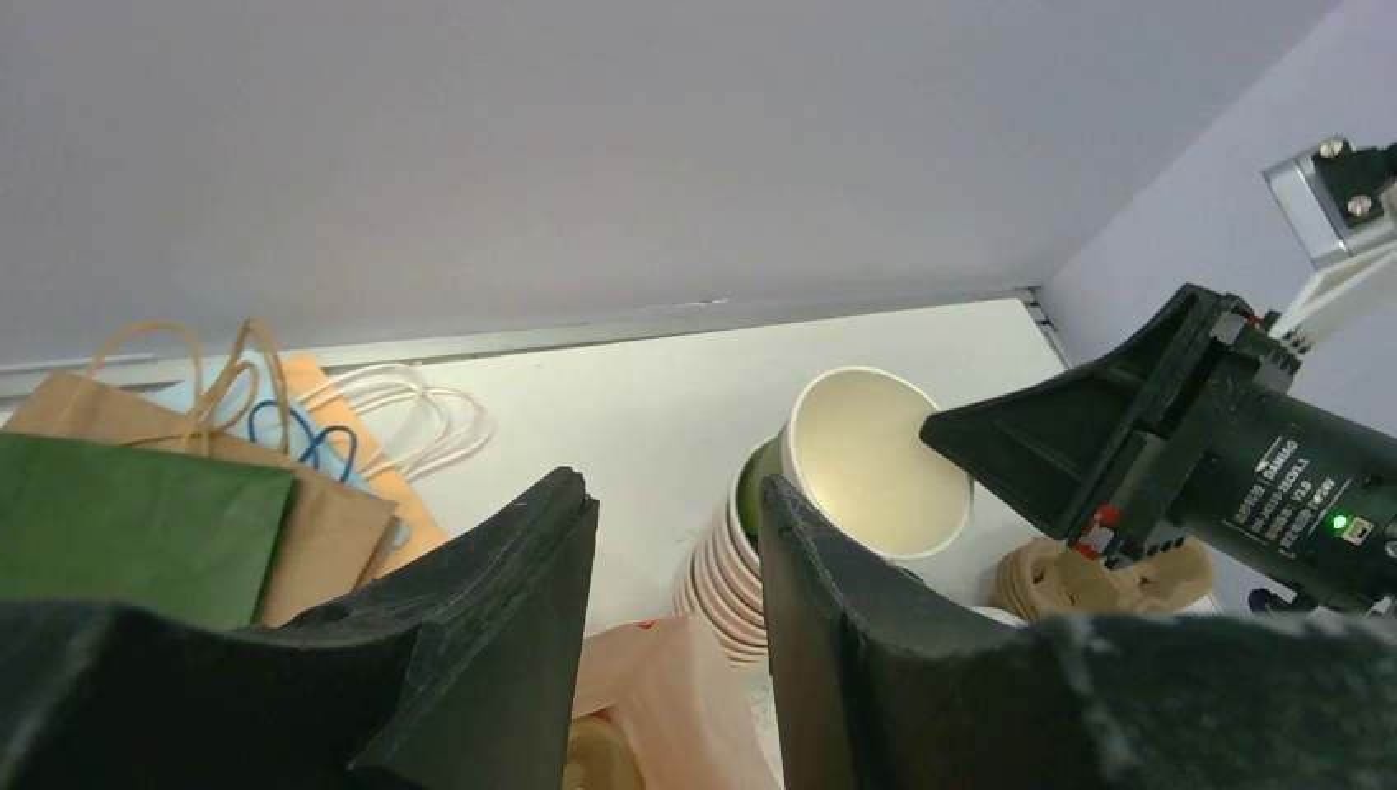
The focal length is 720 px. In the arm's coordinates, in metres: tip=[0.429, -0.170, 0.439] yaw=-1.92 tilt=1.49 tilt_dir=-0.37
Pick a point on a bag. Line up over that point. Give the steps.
Bag: at (336, 525)
Going straight down, the gripper lands at: (516, 759)
Gap right in the picture: about -0.144 m
Gap up in the picture: about 0.129 m
Picture right, in the arm's axes = (cos(yaw), sin(yaw)) = (cos(-1.92), sin(-1.92)) = (-0.342, -0.940)
Picture up, in the arm's axes = (-sin(yaw), cos(yaw)) = (0.940, -0.342)
Move = gap right * picture right + gap up * picture up = -0.144 * (-0.342, -0.940) + 0.129 * (0.940, -0.342) = (0.171, 0.091) m
Target = tip + move = (0.429, -0.170) + (0.171, 0.091) = (0.600, -0.079) m
Distance to move = sqrt(0.171^2 + 0.091^2) = 0.194 m
Lined up before the move (within 0.02 m)? 0.194 >= 0.02, so no
